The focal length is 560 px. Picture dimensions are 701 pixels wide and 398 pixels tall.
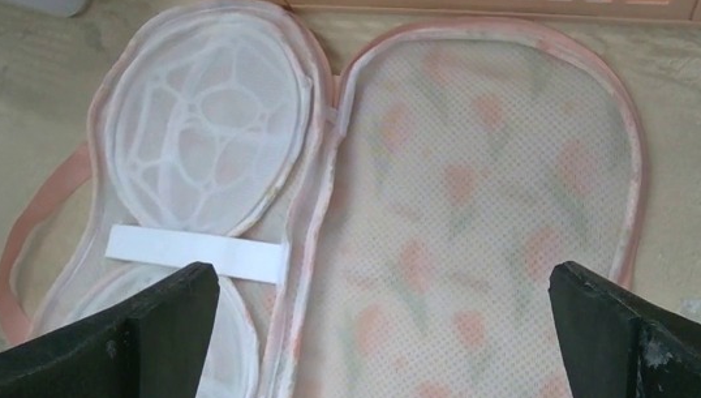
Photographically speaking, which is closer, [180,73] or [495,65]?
[495,65]

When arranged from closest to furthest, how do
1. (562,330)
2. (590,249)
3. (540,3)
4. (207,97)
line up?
(562,330)
(590,249)
(540,3)
(207,97)

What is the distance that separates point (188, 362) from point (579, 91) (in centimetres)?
25.6

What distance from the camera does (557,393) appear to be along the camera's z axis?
0.889 feet

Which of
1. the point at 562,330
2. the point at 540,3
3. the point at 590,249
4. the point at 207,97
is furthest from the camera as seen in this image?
the point at 207,97

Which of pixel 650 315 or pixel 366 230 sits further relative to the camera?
pixel 366 230

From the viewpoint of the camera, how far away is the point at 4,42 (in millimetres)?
488

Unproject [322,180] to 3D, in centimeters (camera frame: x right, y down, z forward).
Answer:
(-1.6, -1.0, 33.0)

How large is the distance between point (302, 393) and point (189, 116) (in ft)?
0.65

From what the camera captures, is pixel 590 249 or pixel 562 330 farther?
pixel 590 249

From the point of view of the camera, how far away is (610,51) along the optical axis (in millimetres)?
303

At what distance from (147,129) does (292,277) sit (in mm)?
159

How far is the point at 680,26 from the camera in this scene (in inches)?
11.50

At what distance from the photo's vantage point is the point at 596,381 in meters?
0.11

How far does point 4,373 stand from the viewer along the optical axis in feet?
0.26

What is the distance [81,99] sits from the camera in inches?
17.33

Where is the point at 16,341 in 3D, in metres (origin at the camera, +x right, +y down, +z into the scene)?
(-0.234, 0.100, 0.404)

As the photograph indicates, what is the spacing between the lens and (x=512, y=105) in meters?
0.32

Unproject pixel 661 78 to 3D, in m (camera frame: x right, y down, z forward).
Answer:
(0.166, -0.064, 0.290)

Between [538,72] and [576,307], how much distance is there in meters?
0.22

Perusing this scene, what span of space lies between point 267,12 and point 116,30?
0.15 metres

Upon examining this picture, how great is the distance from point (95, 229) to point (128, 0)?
18.0cm

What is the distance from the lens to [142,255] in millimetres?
368
